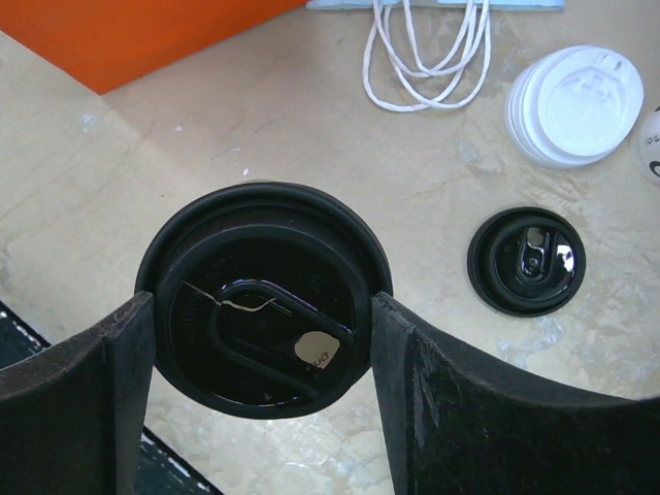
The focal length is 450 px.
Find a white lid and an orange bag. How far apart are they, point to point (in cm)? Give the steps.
White lid: pixel (589, 98), depth ≈ 33.1 cm
Orange bag: pixel (109, 40), depth ≈ 31.3 cm
Difference across the image ≈ 35.3 cm
Depth difference = 33.1 − 31.3 = 1.8 cm
Total distance = √(difference across the image² + depth difference²) = √(35.3² + 1.8²) = 35.3 cm
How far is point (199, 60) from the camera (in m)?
0.391
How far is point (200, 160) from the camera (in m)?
0.392
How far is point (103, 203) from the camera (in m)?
0.401
